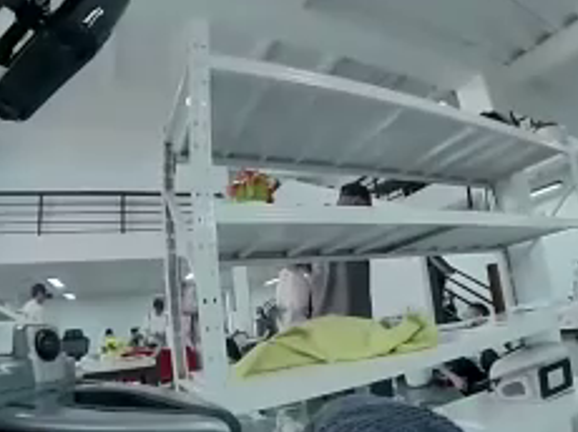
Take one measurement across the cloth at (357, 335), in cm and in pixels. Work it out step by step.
True size ≈ 54.4 cm
Edge pixels: (249, 351), (433, 325)
Size in the image = √((433 − 249)² + (351 − 325)²) = 186 px
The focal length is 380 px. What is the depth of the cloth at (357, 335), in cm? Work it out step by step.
Distance = focal length × true size / size in the image = 380 × 54.4 / 186 = 111.1 cm
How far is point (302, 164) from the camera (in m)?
1.666
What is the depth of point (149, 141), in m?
6.596
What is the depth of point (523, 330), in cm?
131.5
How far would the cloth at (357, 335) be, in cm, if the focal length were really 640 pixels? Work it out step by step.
Distance = focal length × true size / size in the image = 640 × 54.4 / 186 = 187.2 cm
